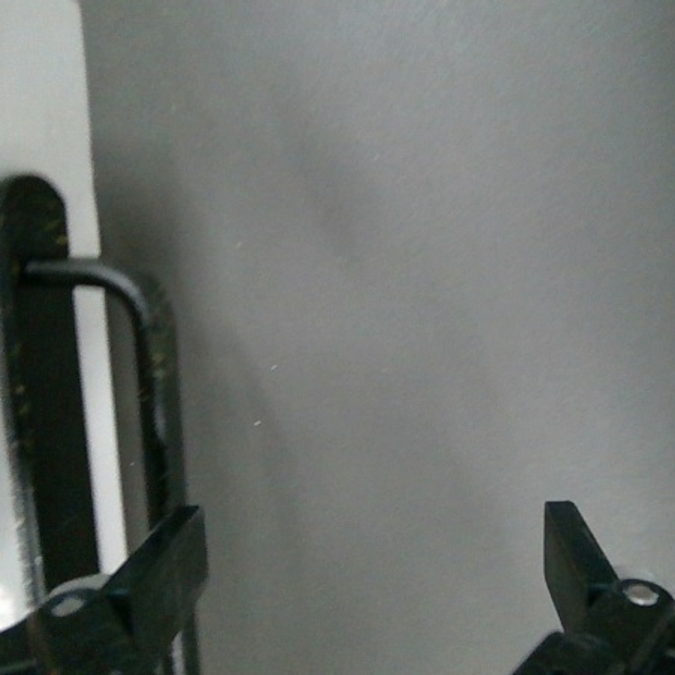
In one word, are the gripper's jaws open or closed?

open

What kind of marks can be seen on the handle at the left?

small yellowish scuffs or flecks

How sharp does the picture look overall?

a bit soft and grainy

How big is the sideways gap from the hand to the black handle @ (x=156, y=376), and which way?

left: 2.3 in

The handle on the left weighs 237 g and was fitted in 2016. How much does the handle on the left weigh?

237 g

What's the camera depth reading for the black handle @ (x=156, y=376)?

6.1 in

